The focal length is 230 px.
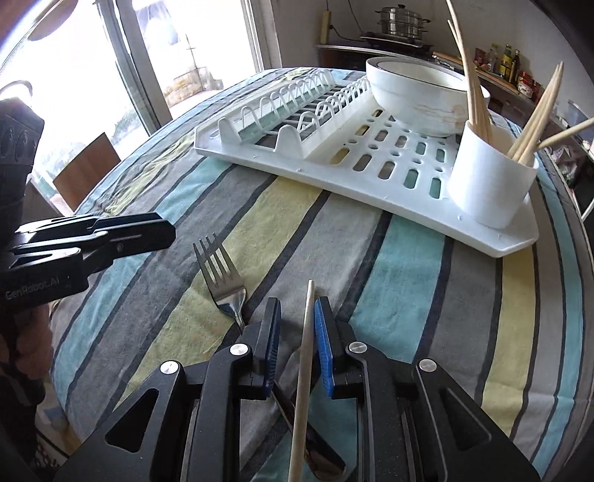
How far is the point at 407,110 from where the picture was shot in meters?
0.181

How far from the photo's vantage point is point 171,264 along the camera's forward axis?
0.158m

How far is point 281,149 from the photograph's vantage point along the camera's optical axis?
19.5 centimetres

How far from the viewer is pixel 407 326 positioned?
11.4 cm

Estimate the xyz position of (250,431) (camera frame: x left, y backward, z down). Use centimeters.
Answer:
(2.4, -9.2, 9.8)

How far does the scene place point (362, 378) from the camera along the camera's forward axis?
0.068m

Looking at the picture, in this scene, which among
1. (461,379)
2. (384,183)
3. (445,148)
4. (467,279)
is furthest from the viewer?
(445,148)

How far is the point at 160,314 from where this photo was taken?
5.34 inches

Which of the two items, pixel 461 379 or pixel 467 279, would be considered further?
pixel 467 279

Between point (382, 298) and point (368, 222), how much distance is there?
0.188 feet

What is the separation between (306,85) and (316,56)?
3.600ft

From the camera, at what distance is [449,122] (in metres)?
0.164

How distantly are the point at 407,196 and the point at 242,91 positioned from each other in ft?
1.384

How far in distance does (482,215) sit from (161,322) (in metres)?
0.242

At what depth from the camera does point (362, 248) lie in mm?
145

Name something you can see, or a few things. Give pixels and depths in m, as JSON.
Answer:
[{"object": "table", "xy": [408, 296], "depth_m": 0.123}, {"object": "loose chopstick", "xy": [302, 375], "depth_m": 0.100}, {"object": "fork", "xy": [222, 274], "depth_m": 0.145}]

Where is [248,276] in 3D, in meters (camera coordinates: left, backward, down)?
(0.030, -0.145, 0.018)

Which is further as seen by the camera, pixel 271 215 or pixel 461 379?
pixel 271 215
